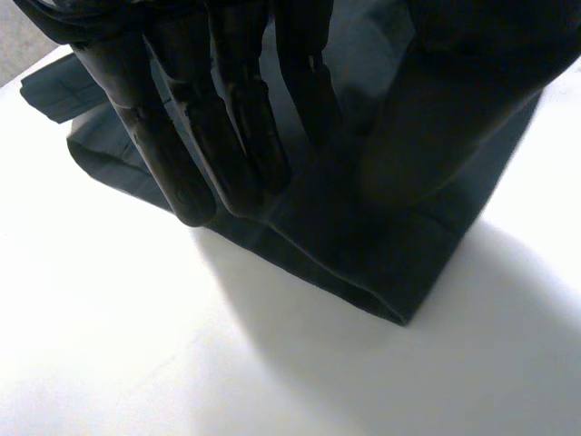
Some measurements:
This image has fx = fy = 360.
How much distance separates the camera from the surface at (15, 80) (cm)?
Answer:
roughly 63.1 cm
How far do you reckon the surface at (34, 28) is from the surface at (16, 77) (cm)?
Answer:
roughly 9.4 cm
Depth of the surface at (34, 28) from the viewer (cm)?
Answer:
roughly 63.2 cm
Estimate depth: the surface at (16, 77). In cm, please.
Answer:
roughly 64.5 cm
